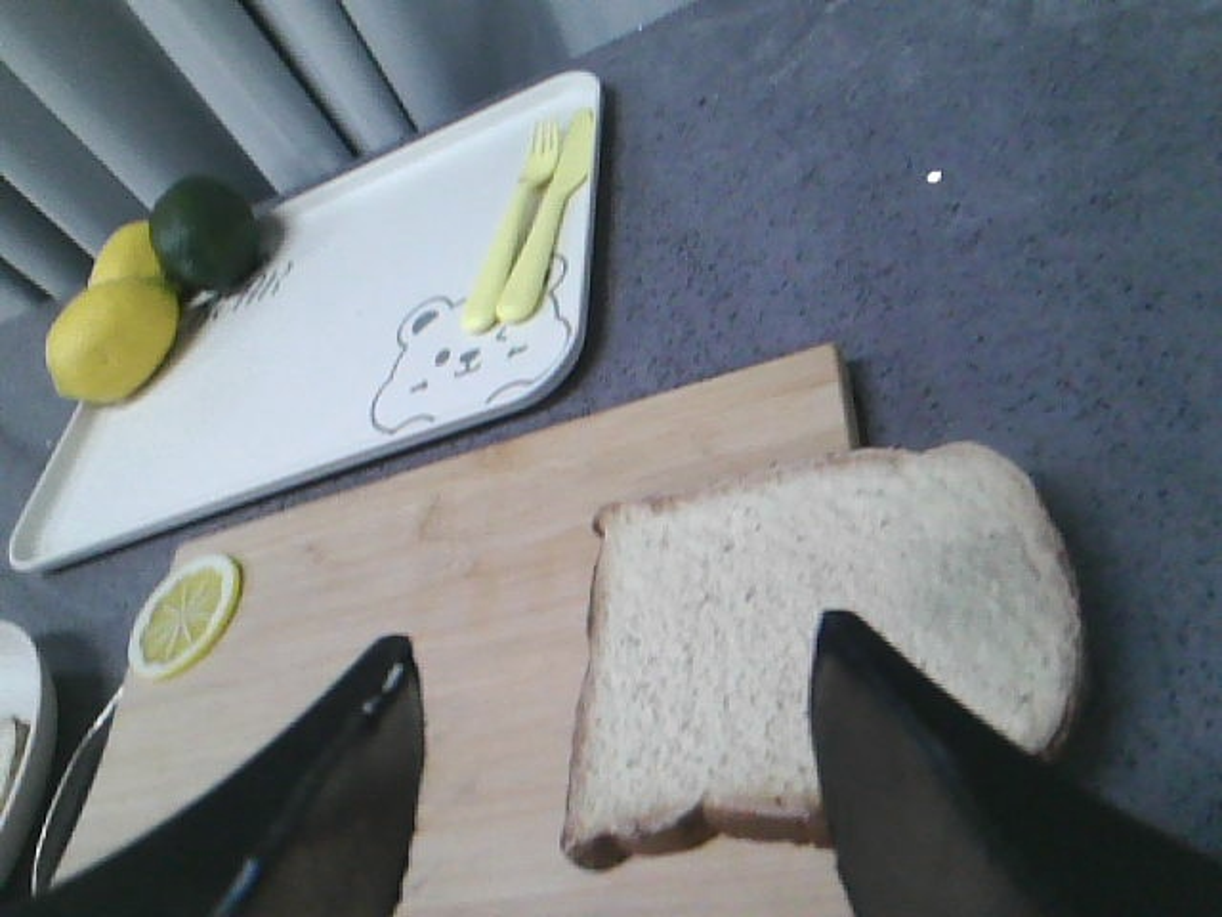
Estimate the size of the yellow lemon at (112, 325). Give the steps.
Actual size ≈ 7.5 cm
Endpoints: (112, 281), (112, 402)
Size in the image = 402 − 281 = 121 px
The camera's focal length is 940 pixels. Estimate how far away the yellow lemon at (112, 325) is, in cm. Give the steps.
Distance from the camera = focal length × actual size / size in the image = 940 × 7.5 / 121 = 58.3 cm
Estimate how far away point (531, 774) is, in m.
0.291
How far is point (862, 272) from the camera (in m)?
0.382
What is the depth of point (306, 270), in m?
0.608
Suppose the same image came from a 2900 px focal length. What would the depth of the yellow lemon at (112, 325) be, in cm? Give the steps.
Distance from the camera = focal length × actual size / size in the image = 2900 × 7.5 / 121 = 179.8 cm
